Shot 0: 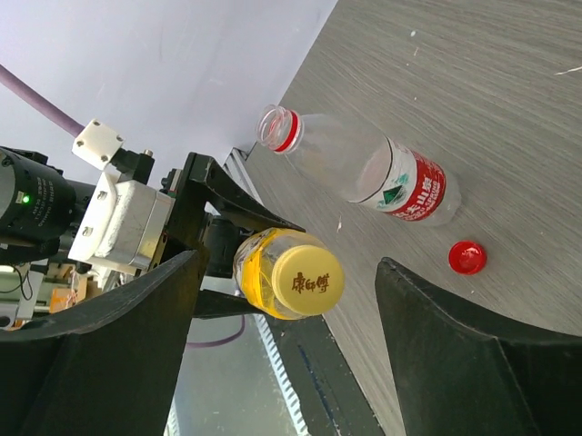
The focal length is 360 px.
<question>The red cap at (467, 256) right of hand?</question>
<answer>Yes</answer>
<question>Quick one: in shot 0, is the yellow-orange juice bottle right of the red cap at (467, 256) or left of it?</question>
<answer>Left</answer>
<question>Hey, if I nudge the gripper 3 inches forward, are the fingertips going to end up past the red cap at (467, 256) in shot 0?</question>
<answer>No</answer>
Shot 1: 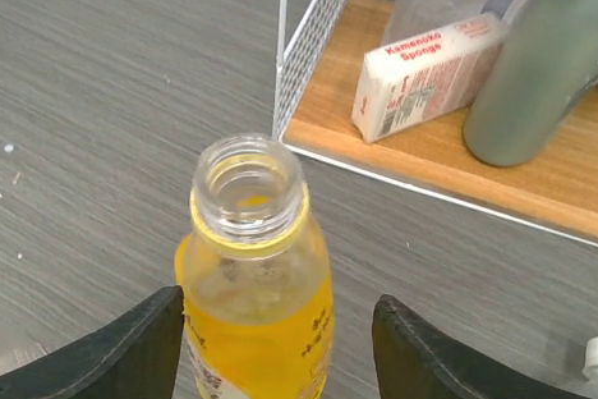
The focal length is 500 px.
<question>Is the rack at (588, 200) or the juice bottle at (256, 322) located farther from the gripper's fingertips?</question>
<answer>The rack</answer>
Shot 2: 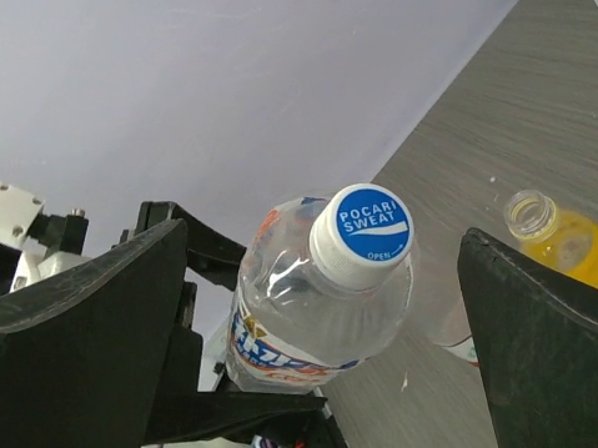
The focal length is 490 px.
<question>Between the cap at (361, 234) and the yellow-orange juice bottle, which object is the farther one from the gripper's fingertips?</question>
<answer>The yellow-orange juice bottle</answer>
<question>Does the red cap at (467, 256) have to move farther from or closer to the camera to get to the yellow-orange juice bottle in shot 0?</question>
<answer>Closer</answer>
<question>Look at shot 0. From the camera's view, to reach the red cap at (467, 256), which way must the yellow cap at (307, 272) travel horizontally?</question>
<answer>Right</answer>
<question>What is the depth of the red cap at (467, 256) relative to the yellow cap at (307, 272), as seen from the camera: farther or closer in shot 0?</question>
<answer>Farther</answer>
